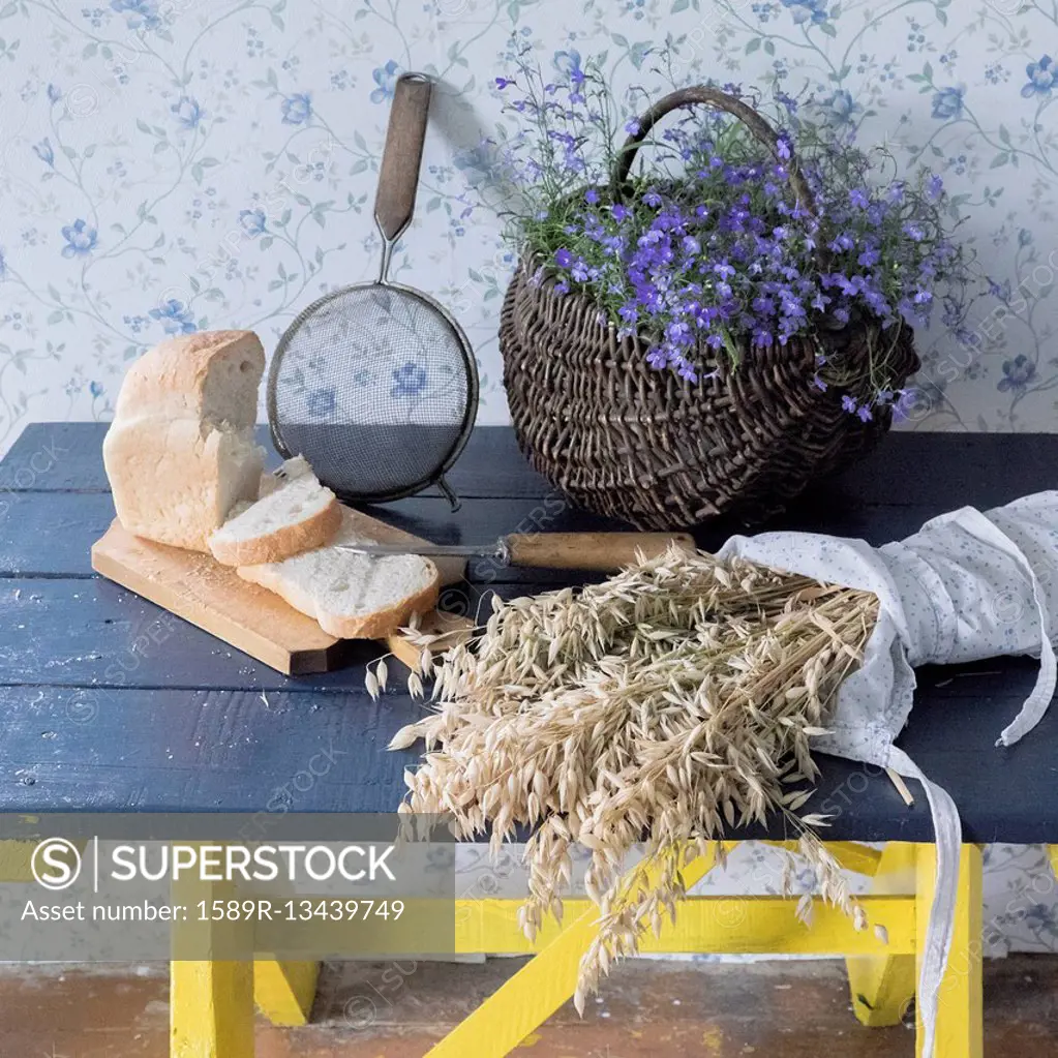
I'm trying to figure out if the bread knife at (x=550, y=548) or the bundle of dried oats at (x=636, y=730) is closer to the camera. Which?
The bundle of dried oats

What's the spatial distance between the metal sieve at (x=379, y=356) and the purple flower cluster at (x=726, y=235)? Report lengths in feet. No need to be exact.
Approximately 1 ft

Find the distance between the metal sieve at (x=379, y=356) and the camera. Report lengths in feet. No need to be exact.
Approximately 5 ft

